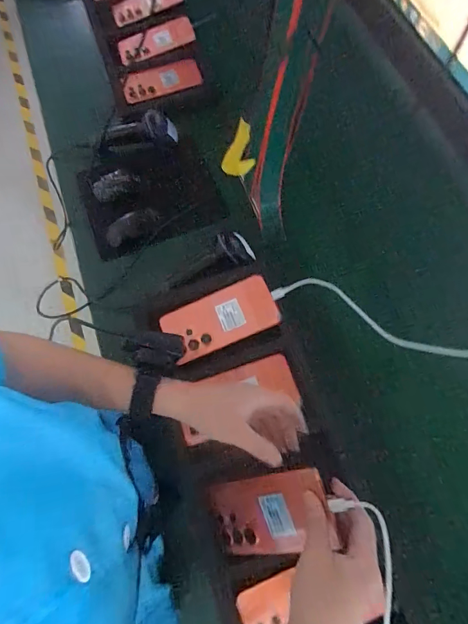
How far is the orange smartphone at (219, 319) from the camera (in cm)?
55.3
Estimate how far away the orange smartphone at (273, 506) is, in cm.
43.2
